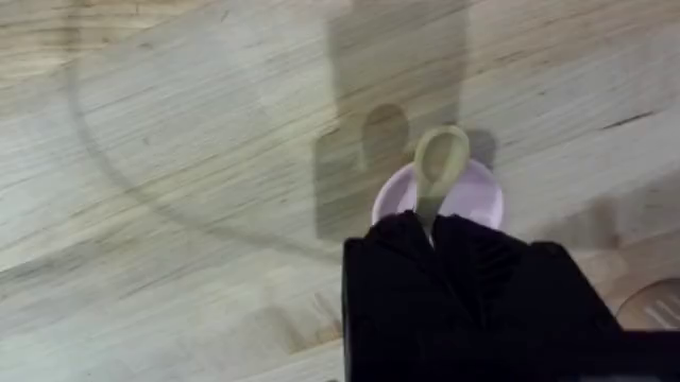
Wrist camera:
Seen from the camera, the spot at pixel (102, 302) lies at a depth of 255 millimeters.
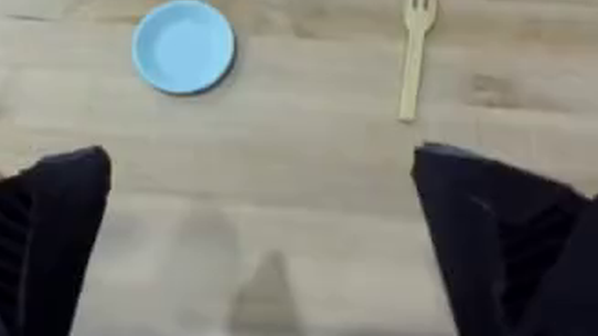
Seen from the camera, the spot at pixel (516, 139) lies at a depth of 506 millimeters.
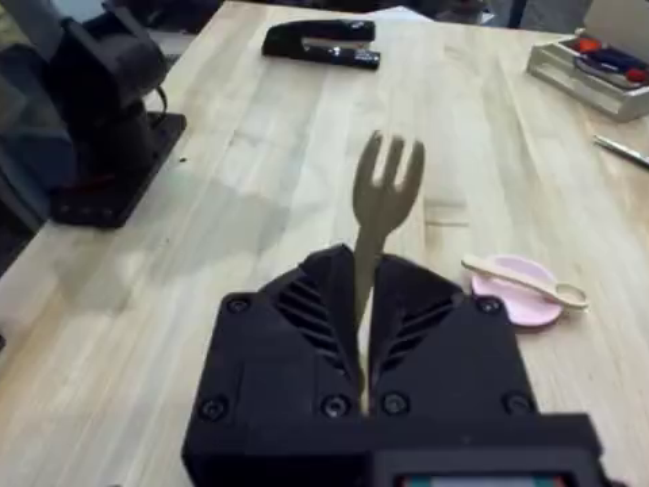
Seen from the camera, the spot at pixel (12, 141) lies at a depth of 1343 millimeters.
